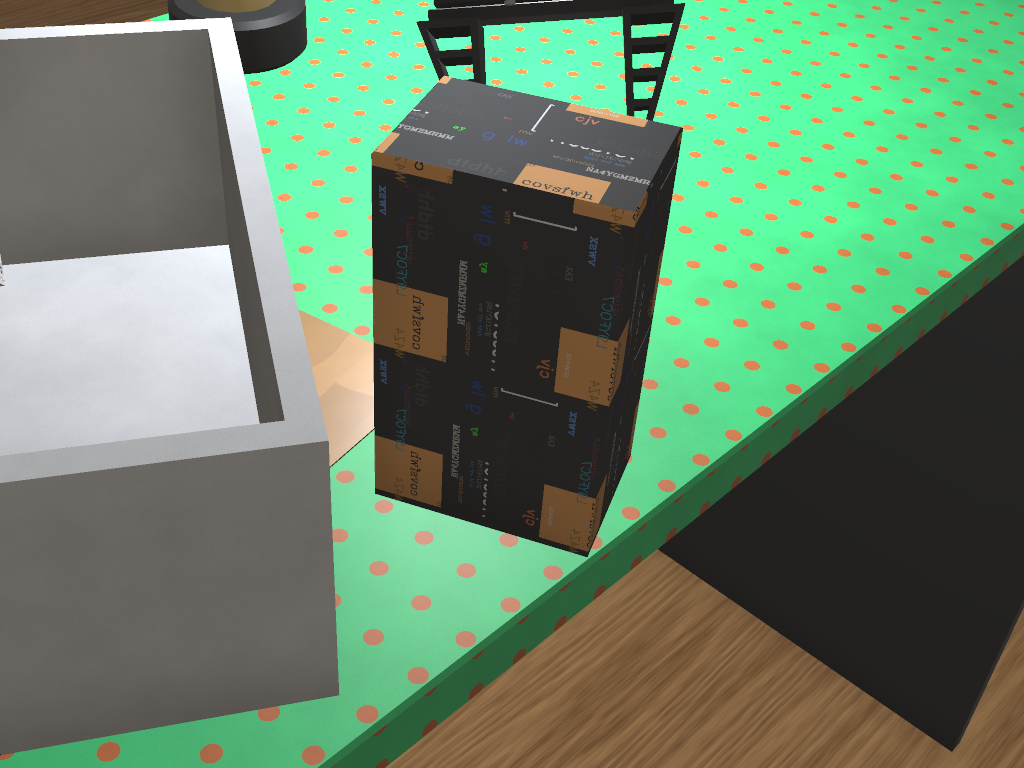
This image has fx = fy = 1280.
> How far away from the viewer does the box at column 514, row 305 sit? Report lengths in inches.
It's roughly 17.4 inches from the lens.
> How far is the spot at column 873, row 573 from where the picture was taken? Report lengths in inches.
It's about 59.2 inches away.
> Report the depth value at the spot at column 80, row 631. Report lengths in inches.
Estimated at 15.5 inches.
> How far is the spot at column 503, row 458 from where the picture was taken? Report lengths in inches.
Somewhere near 19.2 inches.
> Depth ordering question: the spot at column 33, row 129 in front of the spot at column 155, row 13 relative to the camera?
yes
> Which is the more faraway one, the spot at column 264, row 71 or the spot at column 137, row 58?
It would be the spot at column 264, row 71.
